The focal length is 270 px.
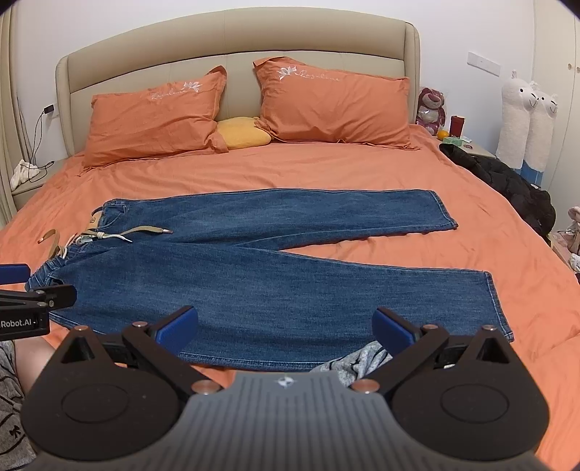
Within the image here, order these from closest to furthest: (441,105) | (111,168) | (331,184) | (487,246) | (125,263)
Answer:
(125,263)
(487,246)
(331,184)
(111,168)
(441,105)

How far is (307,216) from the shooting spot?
24.47 inches

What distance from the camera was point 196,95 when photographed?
0.942 metres

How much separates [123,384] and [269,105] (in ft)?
3.815

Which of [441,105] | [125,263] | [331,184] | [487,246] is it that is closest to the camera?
[125,263]

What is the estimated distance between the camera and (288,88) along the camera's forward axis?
986 millimetres

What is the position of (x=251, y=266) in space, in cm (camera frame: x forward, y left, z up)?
(49.0, 7.0, -3.8)

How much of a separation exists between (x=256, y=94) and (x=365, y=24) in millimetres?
677

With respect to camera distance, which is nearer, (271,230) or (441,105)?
(271,230)

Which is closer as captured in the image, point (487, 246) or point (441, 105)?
point (487, 246)

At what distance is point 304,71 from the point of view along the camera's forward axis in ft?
3.245

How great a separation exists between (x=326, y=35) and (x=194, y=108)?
723mm

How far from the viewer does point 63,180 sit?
2.862 ft

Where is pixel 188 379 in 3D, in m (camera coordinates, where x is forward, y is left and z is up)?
(0.060, 0.026, -0.034)

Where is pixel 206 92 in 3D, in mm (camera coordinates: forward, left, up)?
(967, 348, 643)

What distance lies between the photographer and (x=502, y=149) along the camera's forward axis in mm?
1196

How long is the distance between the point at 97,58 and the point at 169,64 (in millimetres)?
441

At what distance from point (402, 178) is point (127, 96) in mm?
1184

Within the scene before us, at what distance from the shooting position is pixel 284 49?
105.2 centimetres

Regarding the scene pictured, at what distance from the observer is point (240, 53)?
3.363ft

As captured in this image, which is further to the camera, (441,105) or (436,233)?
(441,105)

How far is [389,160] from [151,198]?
2.672ft

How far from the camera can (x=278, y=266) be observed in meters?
0.493
